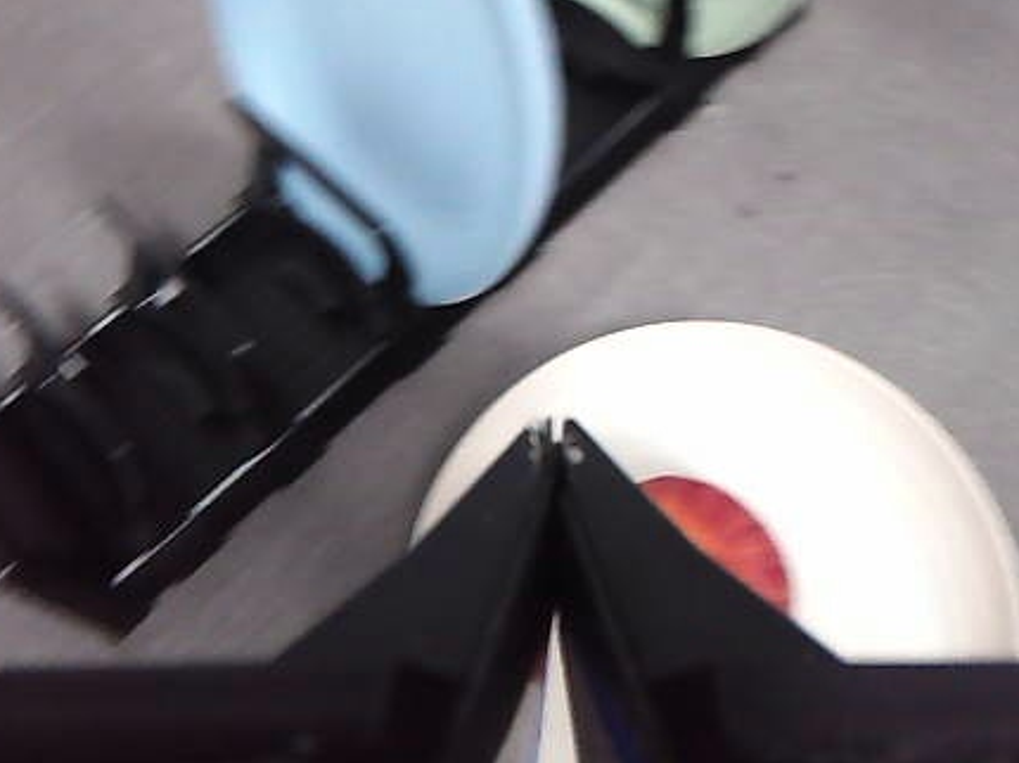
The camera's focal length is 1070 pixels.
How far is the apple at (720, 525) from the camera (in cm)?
31.9
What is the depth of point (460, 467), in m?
0.40
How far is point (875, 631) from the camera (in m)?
0.36
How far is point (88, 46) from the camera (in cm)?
59.2
